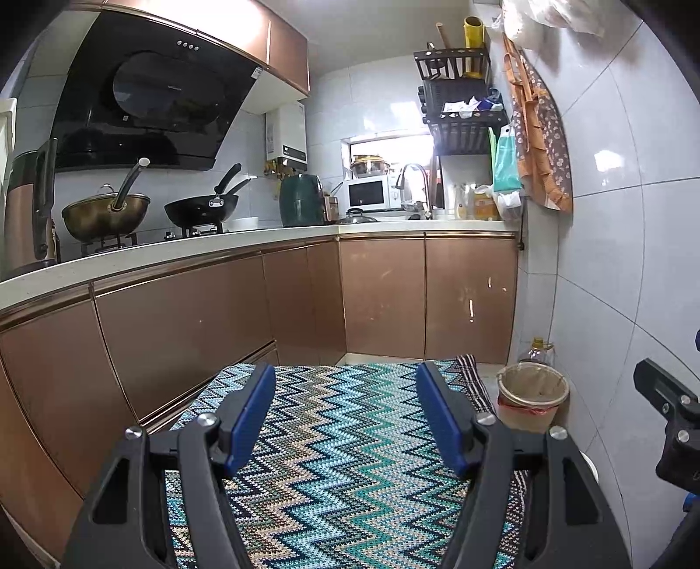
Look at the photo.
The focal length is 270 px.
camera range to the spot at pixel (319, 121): 175.4 cm
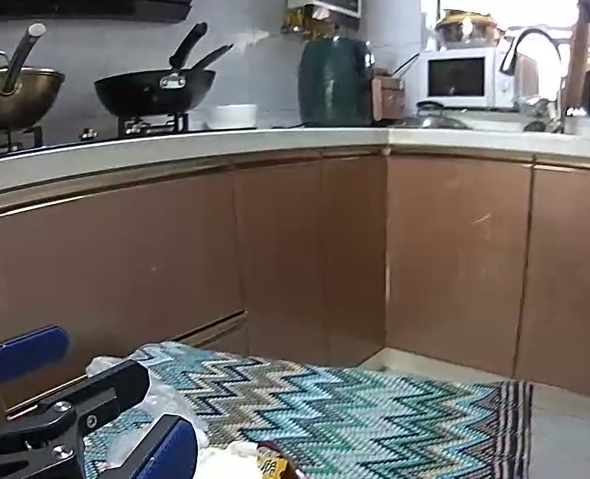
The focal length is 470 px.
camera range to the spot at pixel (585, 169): 99.0 cm
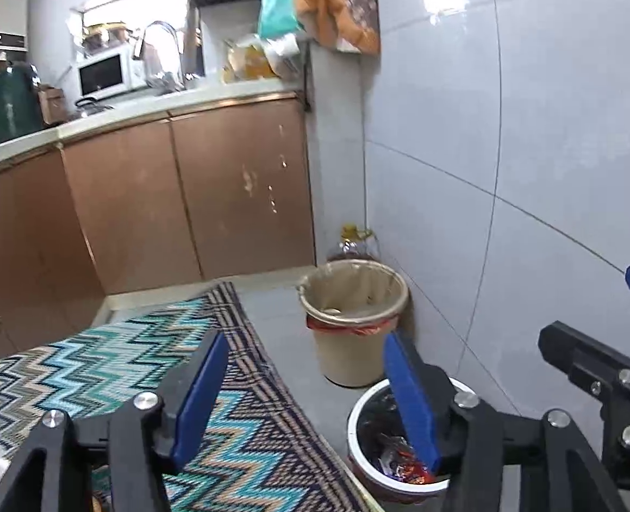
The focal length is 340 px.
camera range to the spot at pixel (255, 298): 127.1 cm
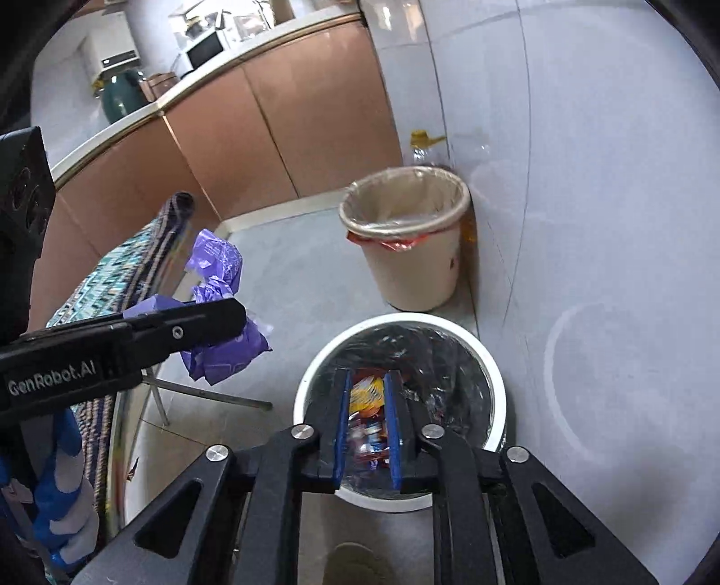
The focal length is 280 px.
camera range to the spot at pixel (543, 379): 20.9 cm
